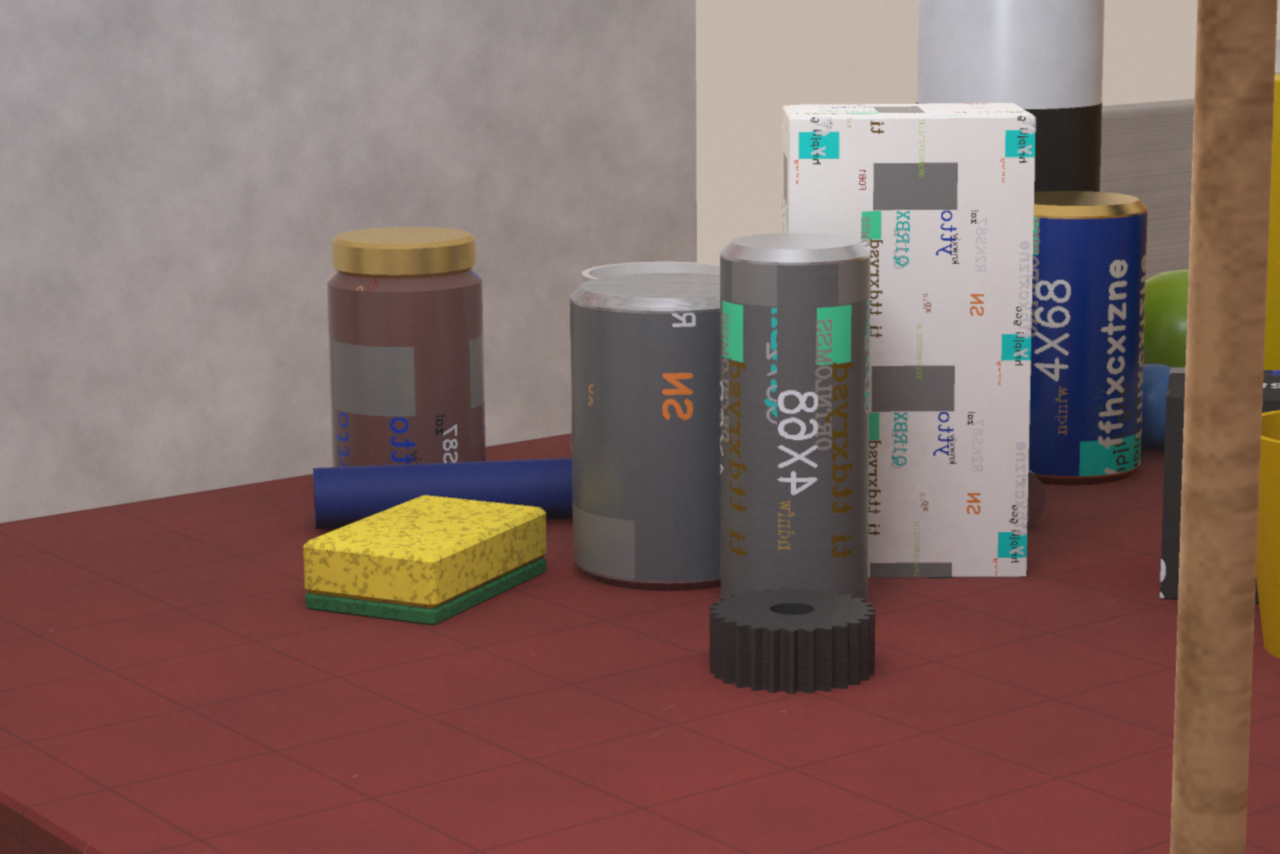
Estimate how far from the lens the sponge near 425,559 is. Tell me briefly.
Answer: Estimated at 95.0 centimeters.
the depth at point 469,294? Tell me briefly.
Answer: Point 469,294 sits about 115.5 centimeters away.
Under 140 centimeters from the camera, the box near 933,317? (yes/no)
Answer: yes
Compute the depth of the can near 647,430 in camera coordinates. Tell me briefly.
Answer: 98.4 centimeters or so.
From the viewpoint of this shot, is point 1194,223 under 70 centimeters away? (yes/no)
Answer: yes
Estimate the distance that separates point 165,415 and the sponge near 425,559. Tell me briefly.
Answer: Estimated: 57.1 centimeters.
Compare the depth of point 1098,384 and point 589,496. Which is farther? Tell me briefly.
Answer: The more distant is point 1098,384.
